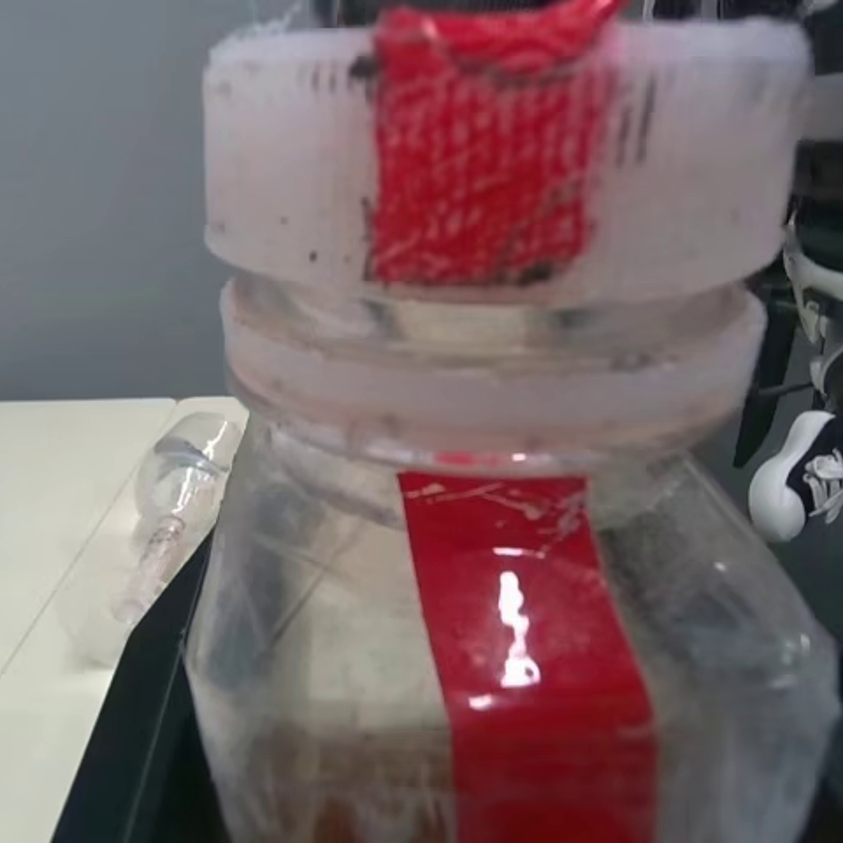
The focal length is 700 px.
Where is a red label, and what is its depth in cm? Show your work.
Pixel: (492, 122)
Opposite edges: (377, 141), (598, 143)
Apparent span = √((598 − 377)² + (143 − 141)²) = 221 px
Physical span ≈ 2.1 cm
Depth = focal length × physical span ÷ apparent span = 700 × 2.1 ÷ 221 = 6.7 cm
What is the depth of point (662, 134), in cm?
6.8
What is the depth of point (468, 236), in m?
0.069
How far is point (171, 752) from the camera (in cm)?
6.1
